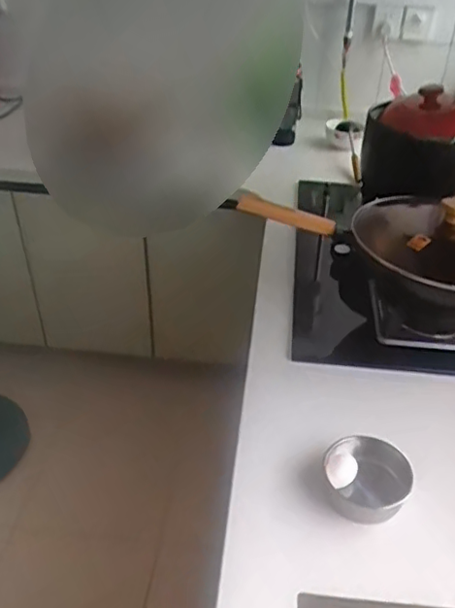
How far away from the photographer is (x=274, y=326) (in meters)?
1.056

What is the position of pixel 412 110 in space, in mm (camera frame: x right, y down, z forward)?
(406, -419, 1298)

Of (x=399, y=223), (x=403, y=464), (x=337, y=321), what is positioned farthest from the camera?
(x=337, y=321)

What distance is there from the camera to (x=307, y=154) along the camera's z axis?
72.46 inches

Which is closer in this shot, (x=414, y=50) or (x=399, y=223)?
(x=399, y=223)

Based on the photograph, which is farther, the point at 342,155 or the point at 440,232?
the point at 342,155

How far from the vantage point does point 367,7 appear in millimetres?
1790

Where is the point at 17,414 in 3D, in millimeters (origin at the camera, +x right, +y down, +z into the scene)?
(-660, 351, 1846)

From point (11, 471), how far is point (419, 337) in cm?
134.5

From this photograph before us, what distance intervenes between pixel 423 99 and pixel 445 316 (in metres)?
0.526

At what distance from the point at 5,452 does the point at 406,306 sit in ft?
4.493

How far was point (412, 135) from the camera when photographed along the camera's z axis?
1.277m

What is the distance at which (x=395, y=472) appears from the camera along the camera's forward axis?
0.765m

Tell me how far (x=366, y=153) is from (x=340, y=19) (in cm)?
65.5

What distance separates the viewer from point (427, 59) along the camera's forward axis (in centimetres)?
186.2

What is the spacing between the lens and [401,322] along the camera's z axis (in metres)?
1.053

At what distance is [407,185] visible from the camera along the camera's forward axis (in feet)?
4.214

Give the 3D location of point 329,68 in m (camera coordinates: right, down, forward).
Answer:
(0.321, -0.730, 1.882)

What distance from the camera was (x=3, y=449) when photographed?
182.5 centimetres

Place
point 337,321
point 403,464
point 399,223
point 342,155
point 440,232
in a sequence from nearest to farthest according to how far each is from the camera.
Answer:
point 403,464, point 440,232, point 399,223, point 342,155, point 337,321

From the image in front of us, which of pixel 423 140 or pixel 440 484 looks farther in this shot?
pixel 423 140

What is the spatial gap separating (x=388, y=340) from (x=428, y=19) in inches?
48.86

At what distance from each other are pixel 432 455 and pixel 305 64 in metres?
1.418
